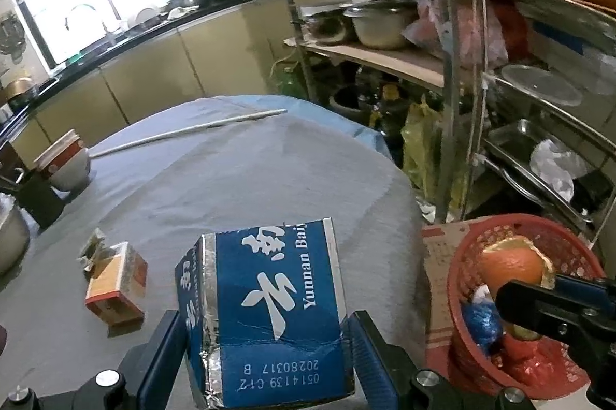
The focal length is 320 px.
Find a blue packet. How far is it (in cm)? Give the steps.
Location: (259, 294)
Edges: (187, 330), (345, 308)
Size in pixels = sqrt((345 - 187)^2 + (330 - 308)^2) = 160 px
True size ≈ 5.9 cm
Depth = focal length * true size / size in pixels = 320 * 5.9 / 160 = 11.8 cm
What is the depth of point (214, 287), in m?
0.11
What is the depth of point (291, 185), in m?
0.40
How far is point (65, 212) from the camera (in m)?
0.56
